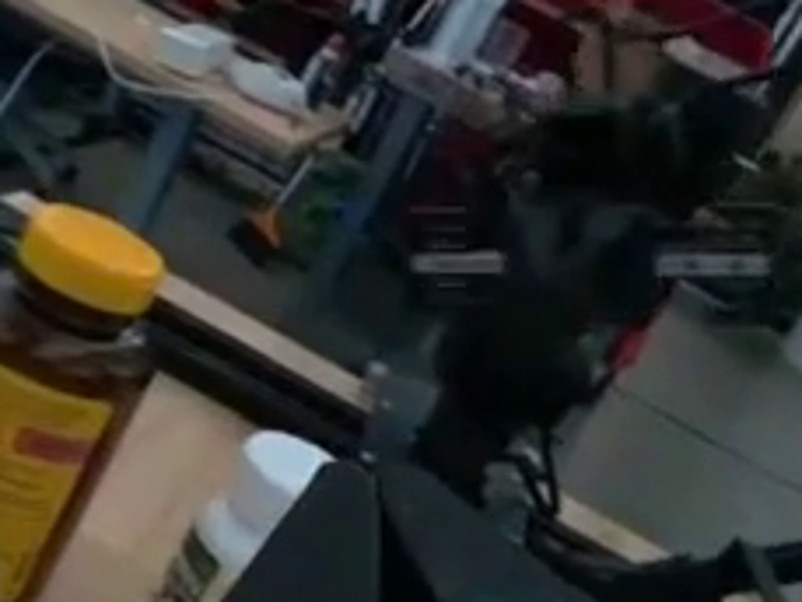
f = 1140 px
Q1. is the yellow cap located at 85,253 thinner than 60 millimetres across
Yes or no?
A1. yes

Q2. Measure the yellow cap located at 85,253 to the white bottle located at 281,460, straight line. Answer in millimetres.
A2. 98

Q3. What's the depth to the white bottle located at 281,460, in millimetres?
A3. 394

